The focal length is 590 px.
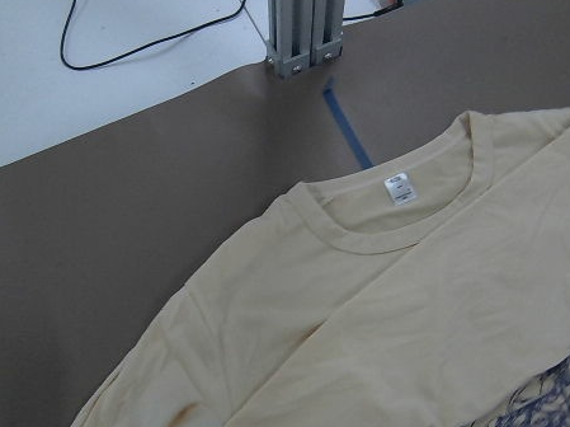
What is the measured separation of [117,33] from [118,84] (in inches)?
3.10

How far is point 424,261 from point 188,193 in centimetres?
21.0

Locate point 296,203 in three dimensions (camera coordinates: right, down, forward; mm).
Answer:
(10, -8, 509)

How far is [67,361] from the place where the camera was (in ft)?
1.493

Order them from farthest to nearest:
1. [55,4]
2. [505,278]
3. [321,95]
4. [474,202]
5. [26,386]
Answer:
[55,4] > [321,95] > [474,202] > [505,278] > [26,386]

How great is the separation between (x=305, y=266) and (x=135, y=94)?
1.112 feet

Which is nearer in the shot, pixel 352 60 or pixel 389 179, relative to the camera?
pixel 389 179

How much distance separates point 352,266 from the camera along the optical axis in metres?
0.487

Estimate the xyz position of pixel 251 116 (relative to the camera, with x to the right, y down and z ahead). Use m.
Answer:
(-0.031, -0.090, 0.553)

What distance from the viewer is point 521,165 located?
52.8 centimetres

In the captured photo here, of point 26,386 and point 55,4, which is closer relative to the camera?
point 26,386

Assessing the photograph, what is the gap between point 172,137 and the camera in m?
0.544

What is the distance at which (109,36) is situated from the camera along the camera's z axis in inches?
29.05

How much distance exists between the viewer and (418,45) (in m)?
0.587

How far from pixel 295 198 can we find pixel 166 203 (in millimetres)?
112

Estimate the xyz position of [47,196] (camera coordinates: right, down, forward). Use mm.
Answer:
(-211, -15, 519)

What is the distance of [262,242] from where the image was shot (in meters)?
0.495

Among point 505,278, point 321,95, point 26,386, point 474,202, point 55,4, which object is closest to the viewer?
point 26,386

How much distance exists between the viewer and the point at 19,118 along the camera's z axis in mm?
685

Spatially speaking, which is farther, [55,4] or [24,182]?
[55,4]

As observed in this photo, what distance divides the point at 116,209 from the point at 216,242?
9.5 cm

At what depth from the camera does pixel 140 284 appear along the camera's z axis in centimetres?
48.3

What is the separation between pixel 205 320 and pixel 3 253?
0.187 metres
